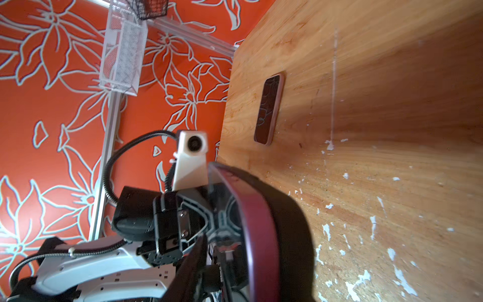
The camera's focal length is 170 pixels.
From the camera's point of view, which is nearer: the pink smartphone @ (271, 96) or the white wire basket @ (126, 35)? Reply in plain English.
Closer: the pink smartphone
